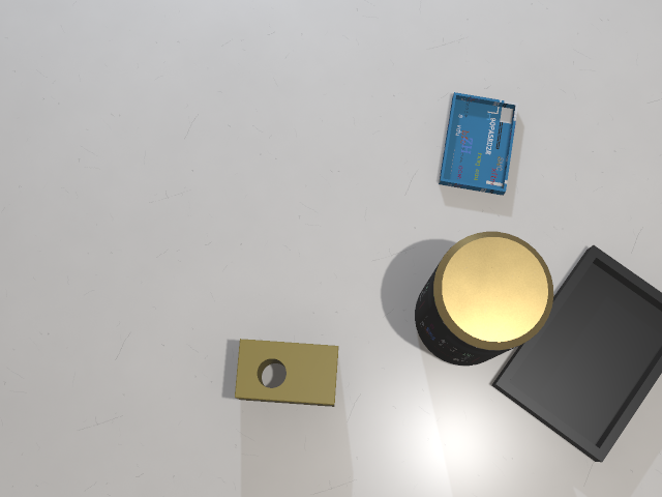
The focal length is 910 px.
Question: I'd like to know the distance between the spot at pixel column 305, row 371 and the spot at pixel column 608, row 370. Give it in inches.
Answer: 8.0

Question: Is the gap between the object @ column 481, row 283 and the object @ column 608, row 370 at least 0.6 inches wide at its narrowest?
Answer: No

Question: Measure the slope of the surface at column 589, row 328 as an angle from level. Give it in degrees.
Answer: 0

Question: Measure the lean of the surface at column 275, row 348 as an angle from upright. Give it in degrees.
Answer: 90

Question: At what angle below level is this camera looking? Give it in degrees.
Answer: 78

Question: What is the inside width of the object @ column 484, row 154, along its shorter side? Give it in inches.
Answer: 1.6

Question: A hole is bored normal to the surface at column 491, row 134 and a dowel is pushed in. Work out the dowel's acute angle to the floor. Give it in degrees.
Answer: 90

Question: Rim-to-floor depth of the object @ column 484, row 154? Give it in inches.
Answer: 0.3

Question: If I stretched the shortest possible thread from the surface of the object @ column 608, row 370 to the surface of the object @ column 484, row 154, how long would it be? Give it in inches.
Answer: 2.7

